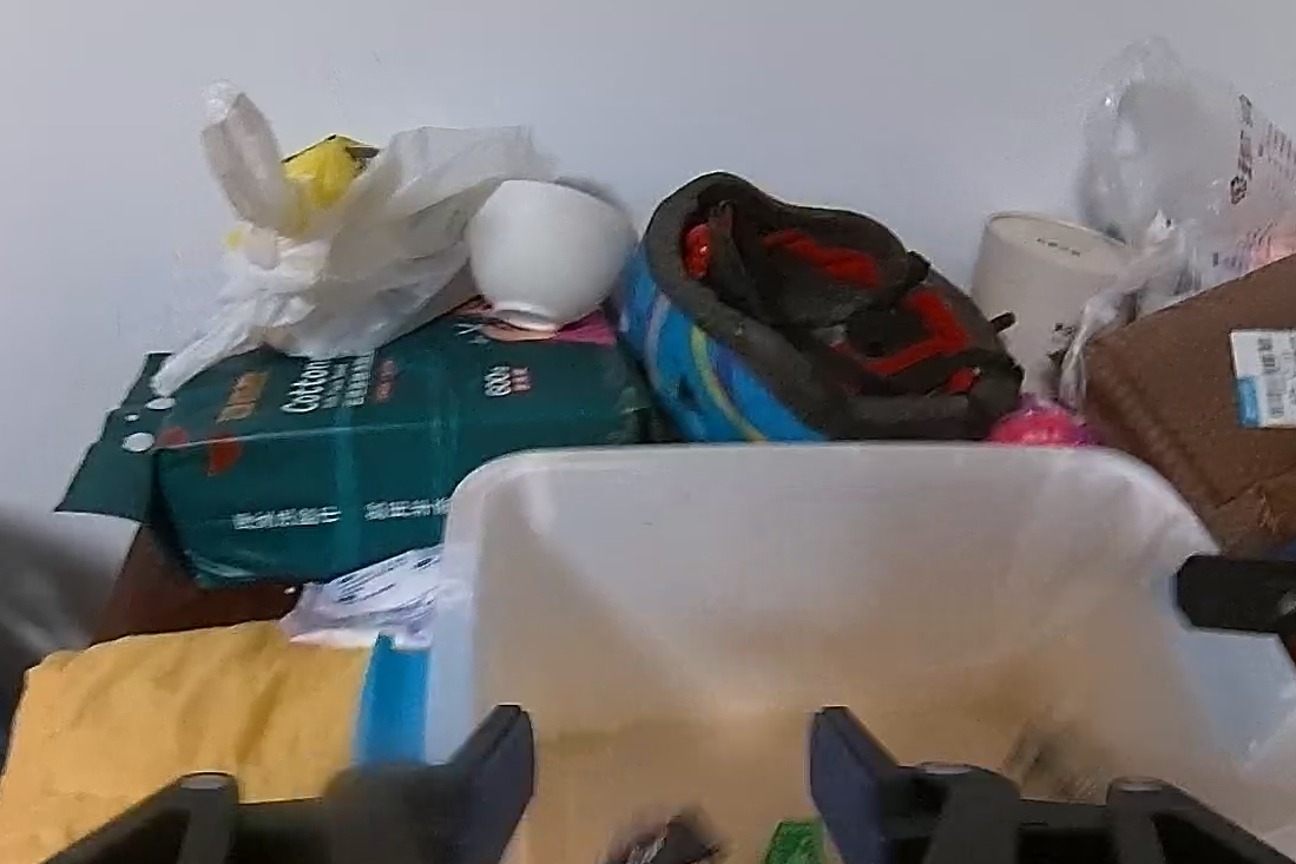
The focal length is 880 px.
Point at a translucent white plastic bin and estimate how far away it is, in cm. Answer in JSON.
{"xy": [790, 480], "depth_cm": 30.9}
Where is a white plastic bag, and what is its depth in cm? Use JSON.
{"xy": [354, 244], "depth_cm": 40.6}
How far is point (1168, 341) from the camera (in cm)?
45.3
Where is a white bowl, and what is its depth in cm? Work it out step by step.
Location: (543, 256)
Endpoints: (468, 259), (627, 259)
Size in pixels = 627 - 468 = 159 px
Physical size: about 9.1 cm
Depth = focal length * physical size / size in pixels = 880 * 9.1 / 159 = 50.4 cm
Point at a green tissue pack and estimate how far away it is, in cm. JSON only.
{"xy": [389, 444], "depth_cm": 42.4}
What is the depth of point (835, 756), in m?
0.120
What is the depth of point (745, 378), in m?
0.449
